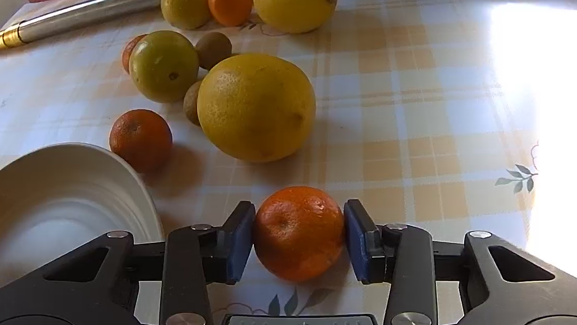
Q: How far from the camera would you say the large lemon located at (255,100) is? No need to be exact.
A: Roughly 20cm
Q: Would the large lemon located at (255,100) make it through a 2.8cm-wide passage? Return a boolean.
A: False
